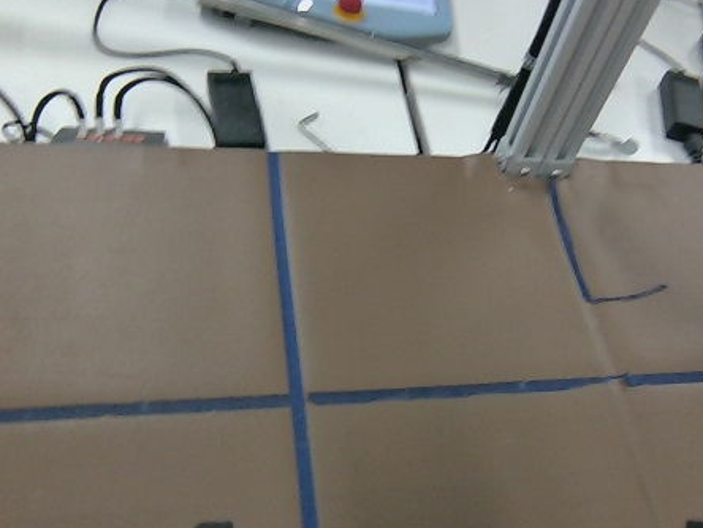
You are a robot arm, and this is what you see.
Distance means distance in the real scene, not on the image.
Point x=577, y=281 and point x=638, y=298 sit about 5 cm from each other.
Seen from the camera, point x=580, y=108 lies at a depth of 51 cm.
The front-to-back separation from point x=494, y=473 back to point x=447, y=224 is 7 cm.
Point x=638, y=298 appears at a camera distance of 53 cm.
The distance from point x=580, y=108 to point x=86, y=211 is 35 cm.
Along the camera's viewing axis, point x=86, y=211 is 51 cm out.
Point x=450, y=260 and point x=447, y=224 sit about 3 cm from each other.
